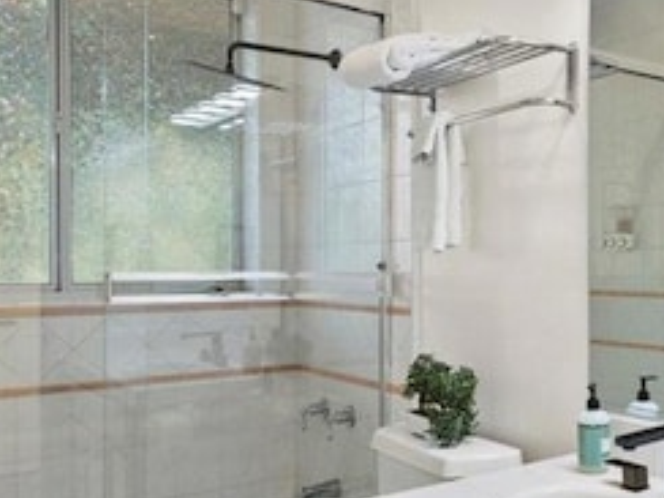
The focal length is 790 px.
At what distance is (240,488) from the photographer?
2735mm

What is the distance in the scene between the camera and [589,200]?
177 centimetres

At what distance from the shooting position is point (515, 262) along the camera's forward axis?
2029 mm

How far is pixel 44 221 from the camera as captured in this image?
2791 millimetres

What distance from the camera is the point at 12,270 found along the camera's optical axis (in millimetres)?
2774

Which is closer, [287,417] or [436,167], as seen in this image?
[436,167]

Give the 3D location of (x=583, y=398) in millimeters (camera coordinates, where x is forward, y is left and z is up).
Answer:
(1764, -588, -353)

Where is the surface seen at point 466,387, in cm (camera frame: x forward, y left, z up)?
(199, -35, -35)

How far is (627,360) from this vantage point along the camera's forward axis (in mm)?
1646

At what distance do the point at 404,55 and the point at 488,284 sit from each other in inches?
25.2

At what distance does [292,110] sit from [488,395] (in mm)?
1280

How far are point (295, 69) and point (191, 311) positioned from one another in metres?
0.88

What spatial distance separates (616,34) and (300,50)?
131cm

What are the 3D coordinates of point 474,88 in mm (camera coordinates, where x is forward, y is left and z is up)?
(2223, -409, 455)

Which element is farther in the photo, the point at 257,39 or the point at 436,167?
the point at 257,39

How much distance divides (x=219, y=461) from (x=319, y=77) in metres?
1.32

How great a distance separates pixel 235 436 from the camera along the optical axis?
2790 millimetres

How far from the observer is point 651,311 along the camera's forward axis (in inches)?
62.5

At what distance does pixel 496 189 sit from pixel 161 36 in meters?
1.23

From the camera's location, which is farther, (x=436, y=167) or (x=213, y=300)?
(x=213, y=300)

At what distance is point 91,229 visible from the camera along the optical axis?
277 centimetres
